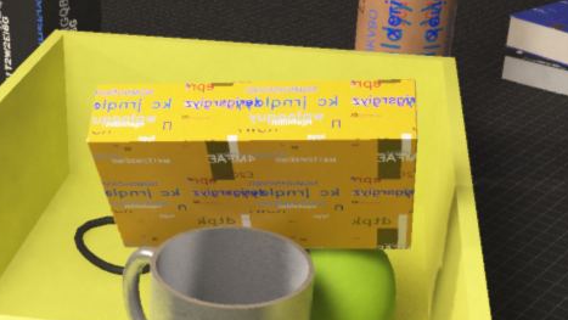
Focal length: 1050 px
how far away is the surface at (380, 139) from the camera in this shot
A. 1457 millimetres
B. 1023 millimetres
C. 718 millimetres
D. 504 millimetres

D

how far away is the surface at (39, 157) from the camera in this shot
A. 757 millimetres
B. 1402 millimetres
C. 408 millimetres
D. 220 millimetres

A

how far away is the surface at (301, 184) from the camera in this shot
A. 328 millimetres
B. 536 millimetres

B

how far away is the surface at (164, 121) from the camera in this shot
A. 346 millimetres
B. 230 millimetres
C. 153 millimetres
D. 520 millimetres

D

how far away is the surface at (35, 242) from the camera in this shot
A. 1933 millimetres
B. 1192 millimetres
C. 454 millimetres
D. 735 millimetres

D

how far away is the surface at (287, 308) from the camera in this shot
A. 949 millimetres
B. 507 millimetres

B

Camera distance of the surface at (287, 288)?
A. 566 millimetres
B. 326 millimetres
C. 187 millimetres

A

